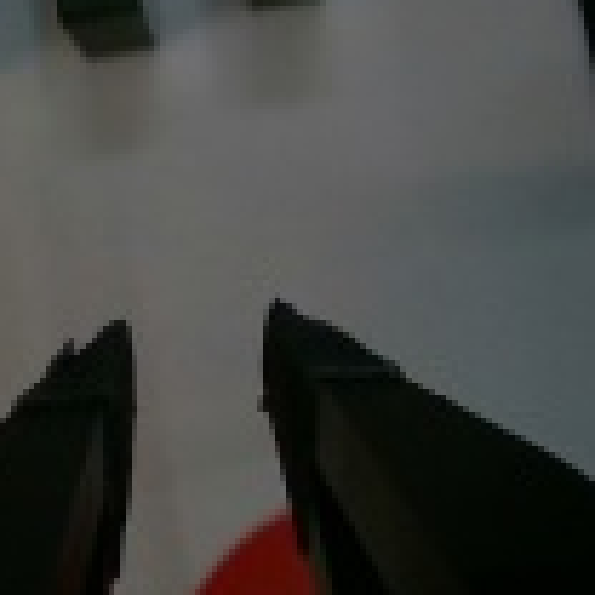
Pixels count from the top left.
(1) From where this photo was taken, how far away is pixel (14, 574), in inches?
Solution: about 3.0 inches
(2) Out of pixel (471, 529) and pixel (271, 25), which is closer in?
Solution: pixel (471, 529)
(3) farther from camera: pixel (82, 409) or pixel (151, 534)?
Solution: pixel (151, 534)
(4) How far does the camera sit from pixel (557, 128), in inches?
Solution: about 9.5 inches
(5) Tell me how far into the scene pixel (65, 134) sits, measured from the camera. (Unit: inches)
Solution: about 9.3 inches
